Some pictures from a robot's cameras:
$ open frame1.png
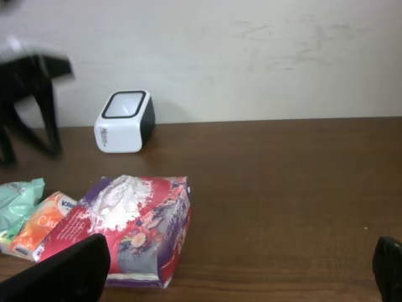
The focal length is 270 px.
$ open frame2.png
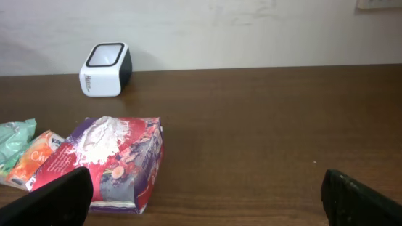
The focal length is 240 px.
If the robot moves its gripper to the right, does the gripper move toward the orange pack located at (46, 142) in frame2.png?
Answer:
No.
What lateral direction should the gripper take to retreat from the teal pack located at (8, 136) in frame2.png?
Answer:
Right.
